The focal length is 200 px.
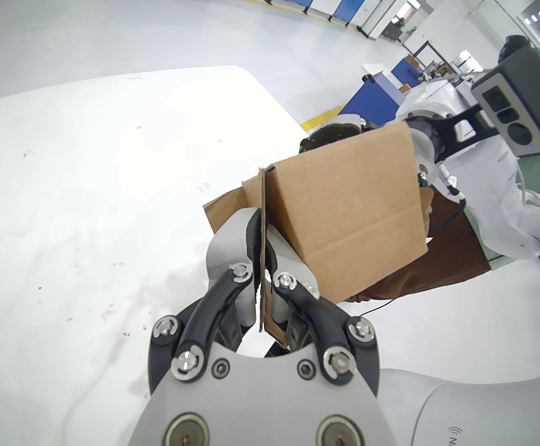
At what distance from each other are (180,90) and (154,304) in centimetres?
47.0

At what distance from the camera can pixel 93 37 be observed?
49.21 inches

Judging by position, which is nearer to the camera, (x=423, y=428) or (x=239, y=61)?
(x=423, y=428)

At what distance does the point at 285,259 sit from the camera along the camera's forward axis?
0.098 metres

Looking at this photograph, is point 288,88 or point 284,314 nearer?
point 284,314

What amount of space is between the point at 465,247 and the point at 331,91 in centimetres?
278.1

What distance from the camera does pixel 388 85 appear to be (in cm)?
92.4

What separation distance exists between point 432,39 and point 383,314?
694.0cm

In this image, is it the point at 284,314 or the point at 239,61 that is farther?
the point at 239,61

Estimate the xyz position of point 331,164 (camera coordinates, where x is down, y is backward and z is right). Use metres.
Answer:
(-0.030, -0.097, 0.033)

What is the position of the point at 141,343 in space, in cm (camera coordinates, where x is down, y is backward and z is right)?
(14.6, -24.6, -15.2)

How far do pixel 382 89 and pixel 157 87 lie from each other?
905mm

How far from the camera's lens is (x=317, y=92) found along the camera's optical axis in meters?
2.445

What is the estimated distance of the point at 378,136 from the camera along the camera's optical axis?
10.1 centimetres

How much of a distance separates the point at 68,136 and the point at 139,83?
0.669 feet

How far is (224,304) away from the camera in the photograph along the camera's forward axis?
0.247 feet

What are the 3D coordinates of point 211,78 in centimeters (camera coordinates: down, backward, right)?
(-40.3, -53.3, -13.5)

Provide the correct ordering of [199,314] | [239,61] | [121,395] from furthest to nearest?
1. [239,61]
2. [121,395]
3. [199,314]

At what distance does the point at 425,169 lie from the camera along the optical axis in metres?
0.185

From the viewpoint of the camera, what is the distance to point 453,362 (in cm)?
157.3

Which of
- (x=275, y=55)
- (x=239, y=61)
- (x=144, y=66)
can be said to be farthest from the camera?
(x=275, y=55)

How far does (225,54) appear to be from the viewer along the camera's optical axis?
1894 mm

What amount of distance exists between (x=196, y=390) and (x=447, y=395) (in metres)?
0.328
